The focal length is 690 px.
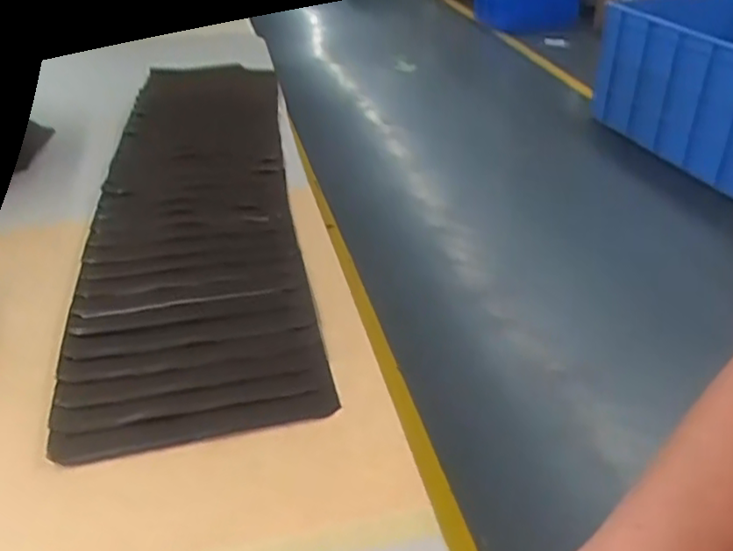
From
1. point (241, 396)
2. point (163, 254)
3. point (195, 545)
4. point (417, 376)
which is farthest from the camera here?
point (417, 376)

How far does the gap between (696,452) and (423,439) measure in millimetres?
1067

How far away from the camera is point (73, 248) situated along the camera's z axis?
568 mm

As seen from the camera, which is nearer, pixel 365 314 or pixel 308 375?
pixel 308 375

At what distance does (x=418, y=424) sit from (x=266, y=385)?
1.00 metres

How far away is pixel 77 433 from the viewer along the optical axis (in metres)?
0.41

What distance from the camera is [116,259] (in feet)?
1.81

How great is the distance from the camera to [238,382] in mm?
443

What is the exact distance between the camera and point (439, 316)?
172.5 cm

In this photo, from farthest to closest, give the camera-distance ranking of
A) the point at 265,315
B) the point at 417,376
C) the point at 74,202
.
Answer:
the point at 417,376, the point at 74,202, the point at 265,315

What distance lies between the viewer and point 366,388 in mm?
431

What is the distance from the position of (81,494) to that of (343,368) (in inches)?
6.64

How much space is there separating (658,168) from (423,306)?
47.52 inches

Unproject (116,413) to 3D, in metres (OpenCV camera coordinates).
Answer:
(-0.153, 0.084, 0.420)

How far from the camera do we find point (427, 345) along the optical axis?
1.68 meters

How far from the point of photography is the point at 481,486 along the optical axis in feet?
4.96

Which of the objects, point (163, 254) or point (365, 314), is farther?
point (365, 314)

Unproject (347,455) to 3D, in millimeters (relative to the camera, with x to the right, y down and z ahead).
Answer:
(-11, 104, 396)

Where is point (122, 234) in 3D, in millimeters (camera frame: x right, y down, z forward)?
(-207, -35, 582)

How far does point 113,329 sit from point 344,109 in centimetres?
247.2

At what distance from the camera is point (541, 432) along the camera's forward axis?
4.989ft

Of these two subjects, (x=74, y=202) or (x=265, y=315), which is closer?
(x=265, y=315)

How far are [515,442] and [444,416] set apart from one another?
0.17 metres
